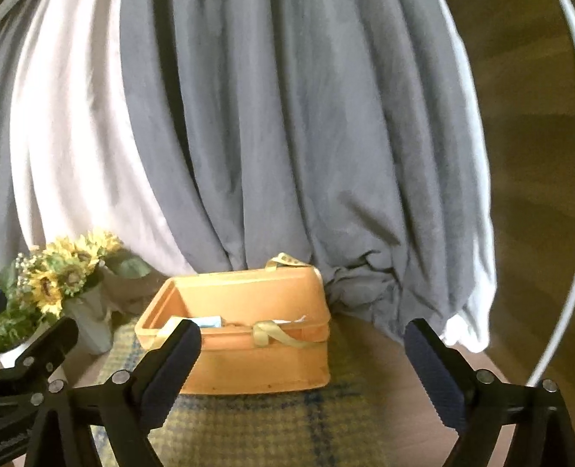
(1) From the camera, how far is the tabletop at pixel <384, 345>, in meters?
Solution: 0.466 m
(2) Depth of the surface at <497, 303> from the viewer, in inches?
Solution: 14.0 in
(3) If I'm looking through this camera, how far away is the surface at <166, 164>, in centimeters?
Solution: 47.3 cm
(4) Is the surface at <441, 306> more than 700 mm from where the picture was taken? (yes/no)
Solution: no
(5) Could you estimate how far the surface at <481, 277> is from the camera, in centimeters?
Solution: 38.7 cm
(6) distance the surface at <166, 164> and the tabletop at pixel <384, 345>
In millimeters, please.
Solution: 557 mm
